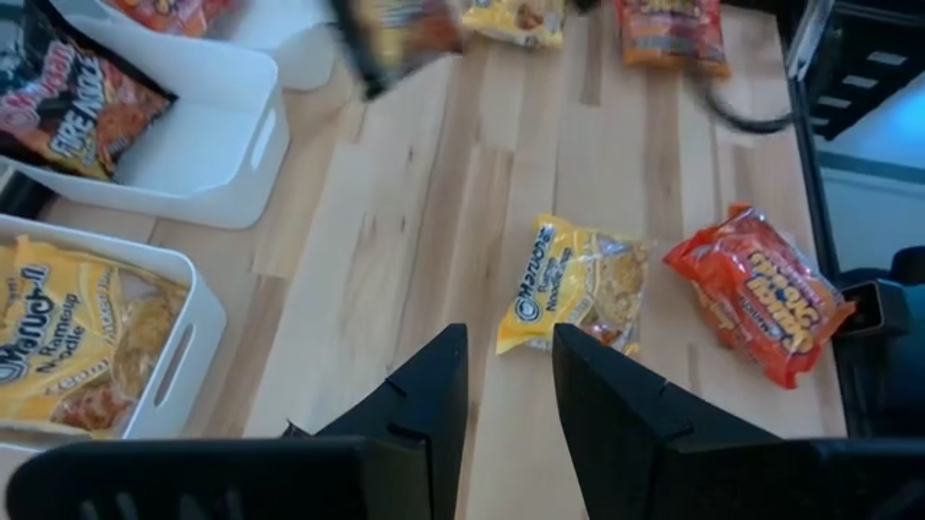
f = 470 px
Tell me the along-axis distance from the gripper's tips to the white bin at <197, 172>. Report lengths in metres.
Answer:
0.336 m.
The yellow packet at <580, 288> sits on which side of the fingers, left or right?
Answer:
Right.
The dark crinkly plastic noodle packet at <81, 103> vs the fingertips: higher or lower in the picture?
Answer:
Higher.
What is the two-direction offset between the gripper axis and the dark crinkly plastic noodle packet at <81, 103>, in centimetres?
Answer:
Left: 31.6 cm, up: 5.1 cm.
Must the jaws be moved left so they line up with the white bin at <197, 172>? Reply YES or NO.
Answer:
YES.
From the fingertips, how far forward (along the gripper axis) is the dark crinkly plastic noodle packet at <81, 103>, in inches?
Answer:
11.4 in.
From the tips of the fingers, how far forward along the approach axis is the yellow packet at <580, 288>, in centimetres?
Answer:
25.8 cm.
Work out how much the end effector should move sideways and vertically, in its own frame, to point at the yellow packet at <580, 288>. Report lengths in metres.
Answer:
Right: 0.082 m, down: 0.093 m.
